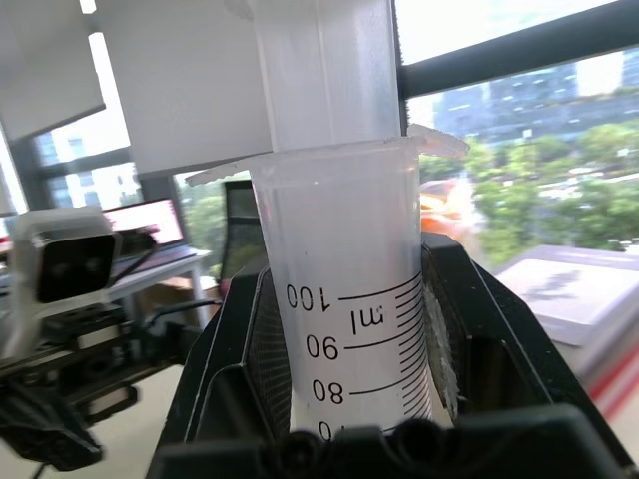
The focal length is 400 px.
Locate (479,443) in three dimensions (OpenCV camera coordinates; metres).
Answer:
(0.022, 0.027, 0.052)

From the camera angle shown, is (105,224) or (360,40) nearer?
(360,40)

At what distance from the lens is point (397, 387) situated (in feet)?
0.278

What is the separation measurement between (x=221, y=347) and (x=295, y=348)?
22mm

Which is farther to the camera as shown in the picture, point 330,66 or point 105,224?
point 105,224

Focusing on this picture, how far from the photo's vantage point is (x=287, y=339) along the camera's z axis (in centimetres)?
8.4

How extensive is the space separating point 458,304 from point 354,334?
22 millimetres

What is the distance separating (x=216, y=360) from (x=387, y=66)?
0.210 ft

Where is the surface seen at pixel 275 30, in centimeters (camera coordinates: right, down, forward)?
(-0.7, -4.0, 7.5)

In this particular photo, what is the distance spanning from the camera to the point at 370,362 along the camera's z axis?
82mm

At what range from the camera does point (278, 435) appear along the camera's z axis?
6.7 cm

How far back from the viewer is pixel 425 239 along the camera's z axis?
88 millimetres

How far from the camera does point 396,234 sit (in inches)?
3.04

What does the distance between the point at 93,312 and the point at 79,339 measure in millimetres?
17

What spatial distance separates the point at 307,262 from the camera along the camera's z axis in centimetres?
7.7

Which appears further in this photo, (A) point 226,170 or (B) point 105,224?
(B) point 105,224

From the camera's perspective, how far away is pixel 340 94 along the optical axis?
75mm
